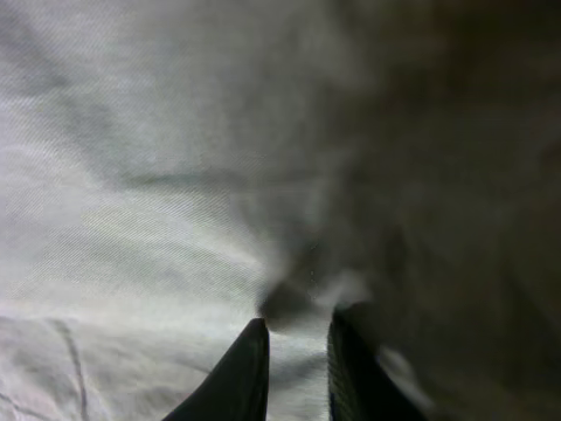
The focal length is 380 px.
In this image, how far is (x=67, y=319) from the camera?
15.7 cm

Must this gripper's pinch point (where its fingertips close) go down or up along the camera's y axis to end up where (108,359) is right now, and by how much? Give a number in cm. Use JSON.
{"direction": "down", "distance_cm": 2.6}

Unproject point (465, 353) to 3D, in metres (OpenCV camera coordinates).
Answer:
(0.039, 0.030, 0.077)

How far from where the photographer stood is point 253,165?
3.34 inches

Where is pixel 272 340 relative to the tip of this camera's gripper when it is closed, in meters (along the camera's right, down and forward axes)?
(-0.007, 0.002, 0.010)

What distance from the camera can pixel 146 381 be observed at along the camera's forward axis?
0.150 m

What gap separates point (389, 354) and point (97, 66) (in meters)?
0.100

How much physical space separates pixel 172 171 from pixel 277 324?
0.049 metres

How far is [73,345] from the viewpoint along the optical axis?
0.539ft

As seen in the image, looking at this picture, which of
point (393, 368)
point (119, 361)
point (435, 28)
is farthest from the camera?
point (119, 361)

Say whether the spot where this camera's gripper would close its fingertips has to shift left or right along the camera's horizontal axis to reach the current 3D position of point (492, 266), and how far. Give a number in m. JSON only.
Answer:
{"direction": "right", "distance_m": 0.034}

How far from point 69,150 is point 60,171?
0.011 m

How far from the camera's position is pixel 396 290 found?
8.0cm

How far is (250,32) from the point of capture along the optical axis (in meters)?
0.072

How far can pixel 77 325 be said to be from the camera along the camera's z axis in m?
0.156

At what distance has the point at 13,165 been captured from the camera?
0.439ft

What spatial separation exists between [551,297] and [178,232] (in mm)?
87

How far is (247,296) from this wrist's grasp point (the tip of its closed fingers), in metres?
0.020

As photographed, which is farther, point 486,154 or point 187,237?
point 187,237

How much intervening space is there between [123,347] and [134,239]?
5.5 centimetres

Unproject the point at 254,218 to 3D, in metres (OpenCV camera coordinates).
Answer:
(-0.006, 0.002, 0.091)

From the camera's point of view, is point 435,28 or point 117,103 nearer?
point 435,28

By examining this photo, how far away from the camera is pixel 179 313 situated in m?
0.122

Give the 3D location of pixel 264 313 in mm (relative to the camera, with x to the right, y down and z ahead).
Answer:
(-4, 28, 103)

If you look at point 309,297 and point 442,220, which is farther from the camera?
point 309,297

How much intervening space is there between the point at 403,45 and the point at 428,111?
1.2 centimetres

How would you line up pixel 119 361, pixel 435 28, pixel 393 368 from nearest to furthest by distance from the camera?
pixel 435 28 → pixel 393 368 → pixel 119 361
